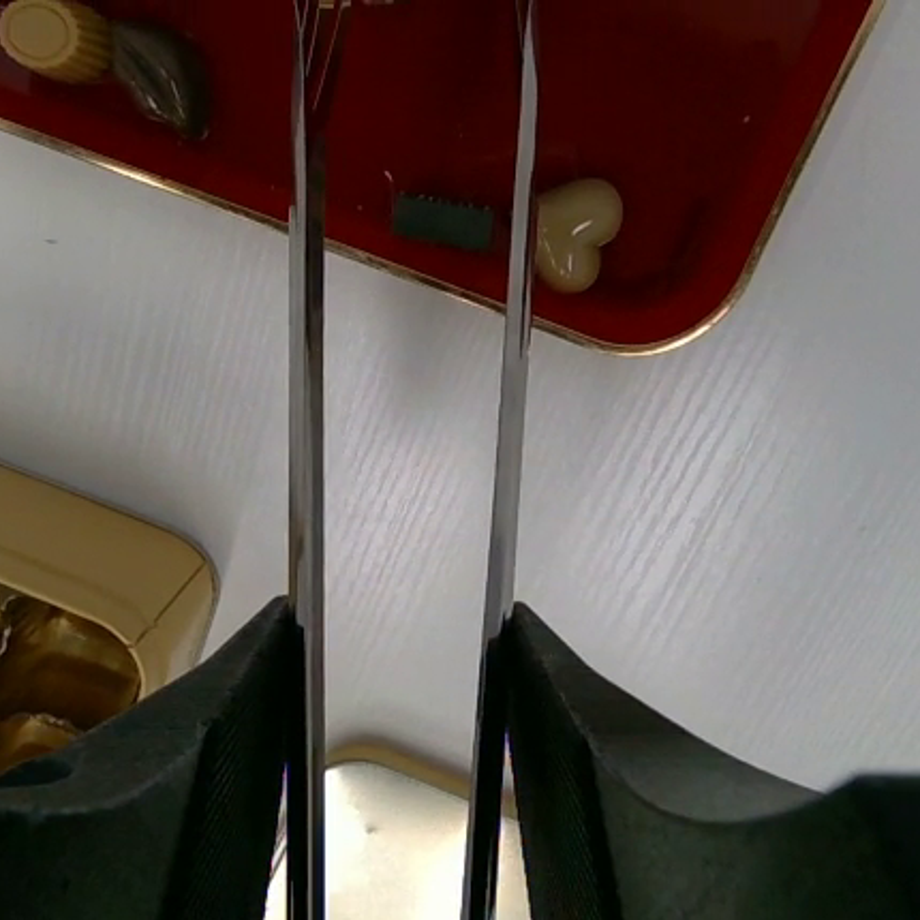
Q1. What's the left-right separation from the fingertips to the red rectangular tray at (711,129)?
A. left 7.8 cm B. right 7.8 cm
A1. B

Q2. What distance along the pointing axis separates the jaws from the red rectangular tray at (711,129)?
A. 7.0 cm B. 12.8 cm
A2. B

